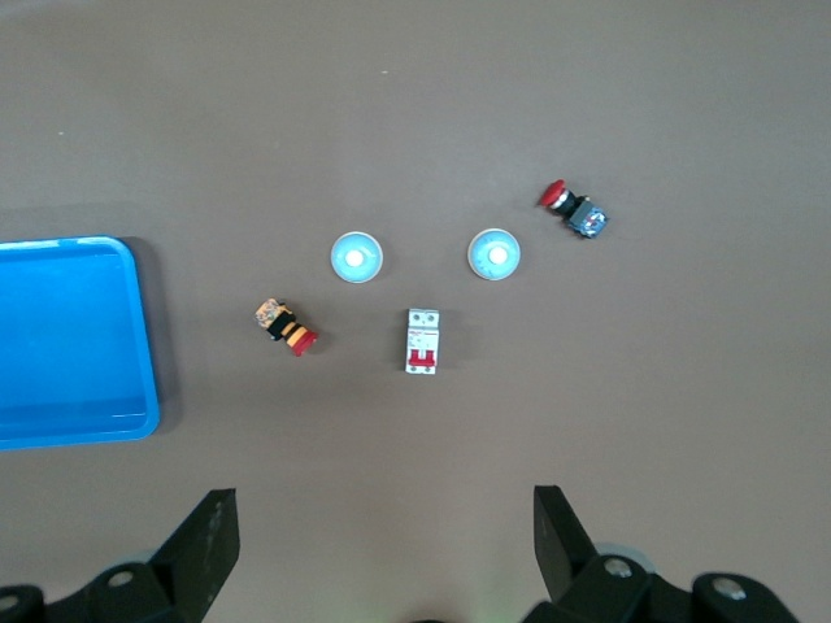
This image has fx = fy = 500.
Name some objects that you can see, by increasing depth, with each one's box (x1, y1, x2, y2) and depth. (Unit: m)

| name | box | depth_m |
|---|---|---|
| white circuit breaker | [405, 309, 440, 375] | 0.591 |
| blue round disc | [467, 228, 521, 280] | 0.596 |
| blue round disc | [331, 231, 383, 283] | 0.596 |
| orange black toy figure | [254, 299, 318, 357] | 0.619 |
| blue plastic tray | [0, 236, 160, 449] | 0.660 |

